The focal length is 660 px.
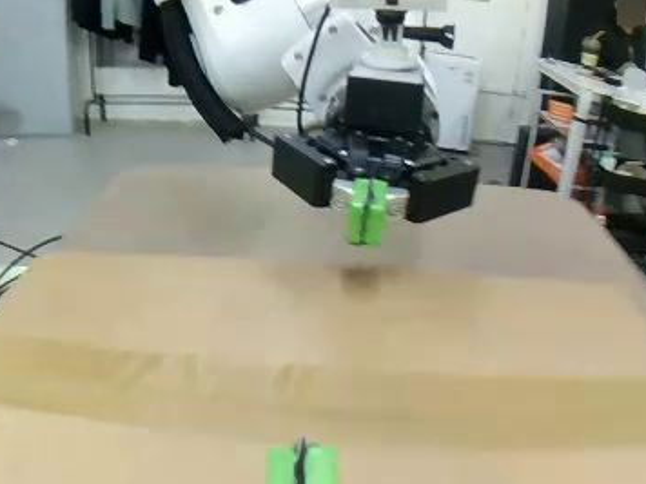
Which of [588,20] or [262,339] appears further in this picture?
[588,20]

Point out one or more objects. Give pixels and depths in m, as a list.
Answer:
- box (302, 379): 0.270 m

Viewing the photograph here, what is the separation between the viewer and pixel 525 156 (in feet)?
10.94

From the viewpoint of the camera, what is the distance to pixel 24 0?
332.1cm

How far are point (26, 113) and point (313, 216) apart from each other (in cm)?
356.7

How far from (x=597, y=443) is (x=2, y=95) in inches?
159.38

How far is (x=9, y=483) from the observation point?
0.20m

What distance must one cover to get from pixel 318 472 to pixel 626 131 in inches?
106.17

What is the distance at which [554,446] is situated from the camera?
0.795 ft

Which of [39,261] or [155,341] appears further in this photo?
[39,261]

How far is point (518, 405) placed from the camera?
0.27 m

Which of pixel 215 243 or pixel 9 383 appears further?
pixel 215 243

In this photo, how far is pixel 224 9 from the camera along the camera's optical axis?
49.5cm

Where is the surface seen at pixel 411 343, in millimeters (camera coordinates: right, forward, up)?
(42, 302, -47)

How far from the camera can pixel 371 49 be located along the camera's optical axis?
1.365 ft

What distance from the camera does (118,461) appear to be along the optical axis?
217mm

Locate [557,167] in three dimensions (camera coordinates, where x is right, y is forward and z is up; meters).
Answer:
(1.101, 2.894, 0.361)

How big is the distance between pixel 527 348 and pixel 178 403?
168mm
